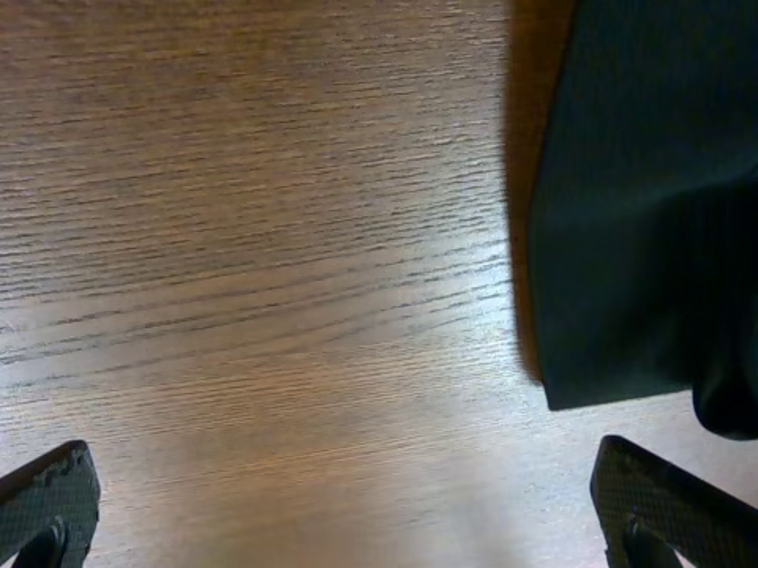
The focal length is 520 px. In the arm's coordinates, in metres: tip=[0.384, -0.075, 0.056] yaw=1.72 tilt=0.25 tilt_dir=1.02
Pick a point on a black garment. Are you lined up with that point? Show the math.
Black garment: at (692, 194)
Where the gripper would land: (302, 270)
Gap right in the picture ≈ 0.114 m
Gap up in the picture ≈ 0.018 m
Picture right, in the arm's axes = (cos(yaw), sin(yaw)) = (cos(1.72), sin(1.72)) = (-0.149, 0.989)
Picture up, in the arm's axes = (-sin(yaw), cos(yaw)) = (-0.989, -0.149)
Move = gap right · picture right + gap up · picture up = 0.114 · (-0.149, 0.989) + 0.018 · (-0.989, -0.149) = (-0.035, 0.110) m
New position = tip + move = (0.384, -0.075) + (-0.035, 0.110) = (0.349, 0.035) m
Distance to move = √((-0.035)² + 0.110²) = 0.115 m
Lined up (within 0.02 m)? 0.115 ≥ 0.02, so no
